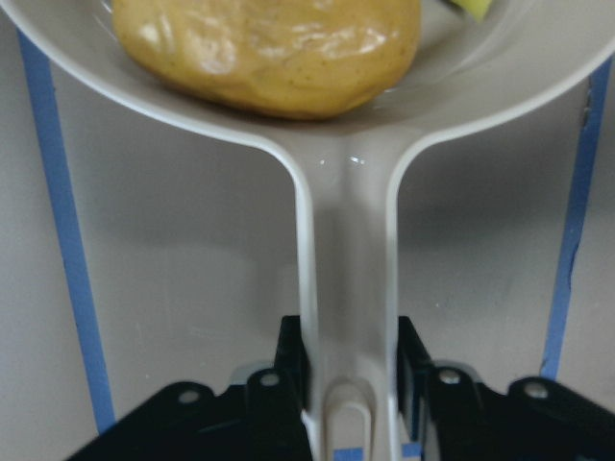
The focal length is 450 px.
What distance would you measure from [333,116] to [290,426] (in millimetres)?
107

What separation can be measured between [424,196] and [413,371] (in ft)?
0.346

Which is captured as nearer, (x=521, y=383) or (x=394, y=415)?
(x=521, y=383)

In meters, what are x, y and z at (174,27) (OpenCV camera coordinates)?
(-0.043, -0.062, 0.138)

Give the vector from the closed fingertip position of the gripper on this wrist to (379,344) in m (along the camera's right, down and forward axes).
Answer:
(0.009, -0.002, -0.016)

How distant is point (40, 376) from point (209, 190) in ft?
0.420

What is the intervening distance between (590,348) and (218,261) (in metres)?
0.205

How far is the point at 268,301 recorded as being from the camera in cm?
21.9

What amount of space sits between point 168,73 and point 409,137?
0.080m

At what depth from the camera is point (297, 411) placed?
9.3cm

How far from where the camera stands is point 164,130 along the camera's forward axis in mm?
190

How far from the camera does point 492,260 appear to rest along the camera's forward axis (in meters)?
0.223

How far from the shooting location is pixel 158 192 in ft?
0.650

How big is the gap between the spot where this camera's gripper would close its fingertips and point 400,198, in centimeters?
7.8

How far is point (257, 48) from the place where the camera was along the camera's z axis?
13.5 cm

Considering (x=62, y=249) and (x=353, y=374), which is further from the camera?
(x=62, y=249)

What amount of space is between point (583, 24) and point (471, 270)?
0.117 m

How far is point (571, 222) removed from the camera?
22.0cm

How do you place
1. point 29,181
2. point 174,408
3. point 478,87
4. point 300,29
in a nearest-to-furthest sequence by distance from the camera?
point 174,408, point 300,29, point 478,87, point 29,181

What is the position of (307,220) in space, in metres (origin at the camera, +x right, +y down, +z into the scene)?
(-0.002, -0.003, 0.135)

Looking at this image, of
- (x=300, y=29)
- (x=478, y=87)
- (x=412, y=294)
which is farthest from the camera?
(x=412, y=294)

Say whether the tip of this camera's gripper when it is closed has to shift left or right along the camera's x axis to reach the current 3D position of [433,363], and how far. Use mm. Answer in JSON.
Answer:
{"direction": "right", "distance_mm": 20}

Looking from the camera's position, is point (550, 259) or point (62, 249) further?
point (550, 259)

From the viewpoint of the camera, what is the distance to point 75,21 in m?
0.147

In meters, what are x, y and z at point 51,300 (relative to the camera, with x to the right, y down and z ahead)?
(-0.123, 0.033, 0.209)

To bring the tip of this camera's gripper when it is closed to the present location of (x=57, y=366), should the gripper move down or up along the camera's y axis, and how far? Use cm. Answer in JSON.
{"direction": "down", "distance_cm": 2.9}

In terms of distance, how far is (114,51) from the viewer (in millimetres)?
156
